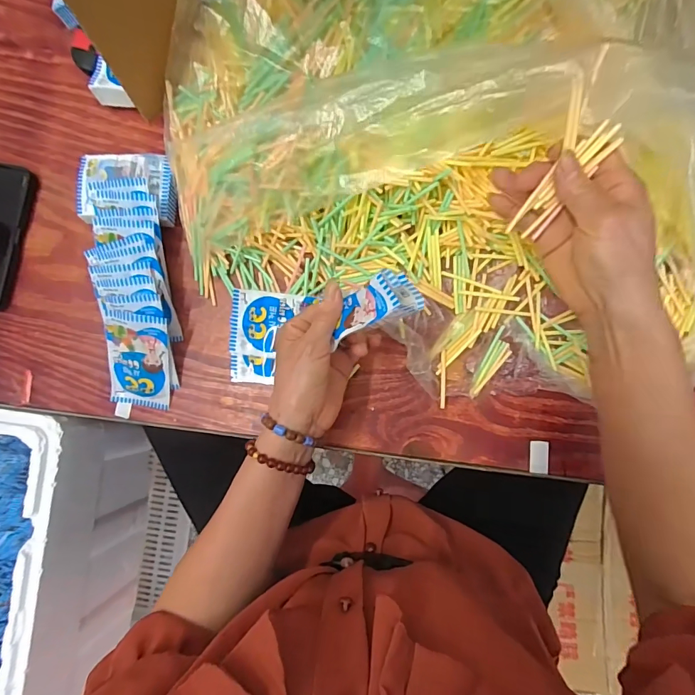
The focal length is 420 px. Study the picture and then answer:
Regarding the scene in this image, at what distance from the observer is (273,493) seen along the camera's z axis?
1.086ft

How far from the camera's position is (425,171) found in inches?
16.09

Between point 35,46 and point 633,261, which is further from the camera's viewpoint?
point 35,46

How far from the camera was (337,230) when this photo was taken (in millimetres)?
434

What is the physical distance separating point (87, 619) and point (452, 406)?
1.746 feet

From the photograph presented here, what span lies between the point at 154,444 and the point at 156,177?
0.359 metres

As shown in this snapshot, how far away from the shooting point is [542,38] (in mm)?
378

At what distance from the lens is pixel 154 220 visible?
0.433 m

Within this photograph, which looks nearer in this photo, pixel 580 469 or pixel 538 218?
pixel 538 218

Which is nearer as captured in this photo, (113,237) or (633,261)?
(633,261)

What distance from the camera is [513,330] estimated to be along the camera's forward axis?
421mm

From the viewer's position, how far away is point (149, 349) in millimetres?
423

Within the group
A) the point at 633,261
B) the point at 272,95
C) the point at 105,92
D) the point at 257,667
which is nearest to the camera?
the point at 257,667

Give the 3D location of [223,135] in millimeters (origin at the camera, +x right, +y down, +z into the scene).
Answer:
(-122, -205, 411)

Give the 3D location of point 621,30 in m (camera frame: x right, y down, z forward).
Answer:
(0.204, -0.236, 0.333)

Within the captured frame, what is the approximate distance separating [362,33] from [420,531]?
0.473 metres

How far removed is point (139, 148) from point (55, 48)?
17.1cm

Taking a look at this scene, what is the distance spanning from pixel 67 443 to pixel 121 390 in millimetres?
93

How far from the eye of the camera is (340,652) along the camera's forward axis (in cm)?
24.7

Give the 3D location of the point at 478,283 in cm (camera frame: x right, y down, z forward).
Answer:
(13.1, -6.3, 42.9)

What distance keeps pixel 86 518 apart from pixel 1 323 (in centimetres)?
25.6

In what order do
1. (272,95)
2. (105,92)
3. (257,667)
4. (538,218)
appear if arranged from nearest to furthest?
(257,667) < (538,218) < (272,95) < (105,92)

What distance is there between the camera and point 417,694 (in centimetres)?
21.1
